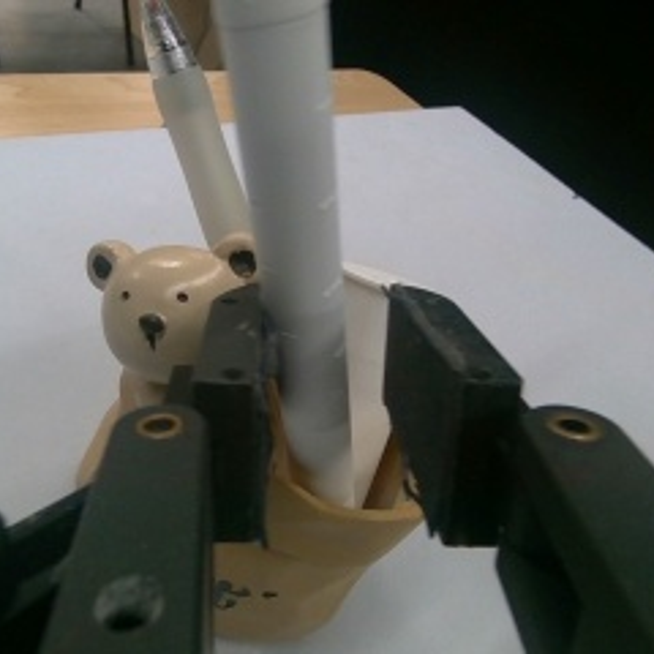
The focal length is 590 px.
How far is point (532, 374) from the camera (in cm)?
28.2
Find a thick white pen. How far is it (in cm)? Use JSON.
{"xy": [183, 99], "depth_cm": 12.2}
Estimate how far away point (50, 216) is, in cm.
25.9
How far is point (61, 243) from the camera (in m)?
0.250
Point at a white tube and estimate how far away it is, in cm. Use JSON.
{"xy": [284, 197], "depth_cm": 8.1}
